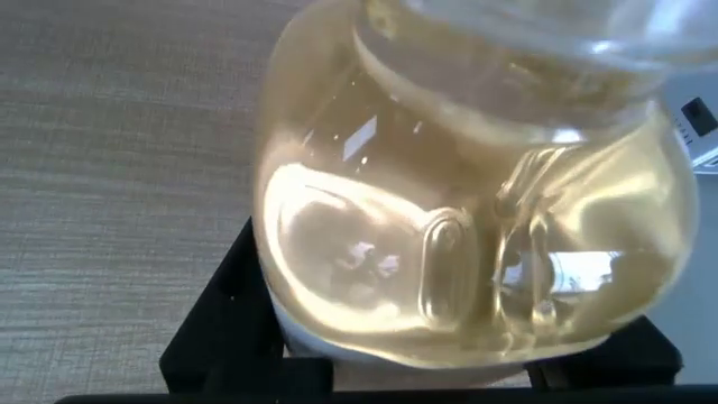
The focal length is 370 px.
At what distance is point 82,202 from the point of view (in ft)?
0.55

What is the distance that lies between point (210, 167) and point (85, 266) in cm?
7.0

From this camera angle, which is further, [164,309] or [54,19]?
[54,19]

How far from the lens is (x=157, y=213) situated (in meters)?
0.17

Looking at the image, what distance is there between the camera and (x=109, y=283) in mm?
155

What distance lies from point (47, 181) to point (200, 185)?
0.212 ft

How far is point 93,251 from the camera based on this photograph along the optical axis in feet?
0.52

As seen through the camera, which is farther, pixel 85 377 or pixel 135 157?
pixel 135 157

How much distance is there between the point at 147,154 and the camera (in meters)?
0.19

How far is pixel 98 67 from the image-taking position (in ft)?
0.65

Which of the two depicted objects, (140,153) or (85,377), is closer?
(85,377)

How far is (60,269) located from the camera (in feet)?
0.50

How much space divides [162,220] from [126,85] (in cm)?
8.4

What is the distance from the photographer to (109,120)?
0.615ft

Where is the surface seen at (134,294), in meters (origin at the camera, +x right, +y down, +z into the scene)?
(-0.096, 0.041, 0.156)

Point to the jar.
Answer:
(449, 223)

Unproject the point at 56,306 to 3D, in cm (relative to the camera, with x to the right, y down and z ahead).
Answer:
(-12.1, 4.3, 14.6)

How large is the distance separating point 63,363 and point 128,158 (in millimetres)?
93
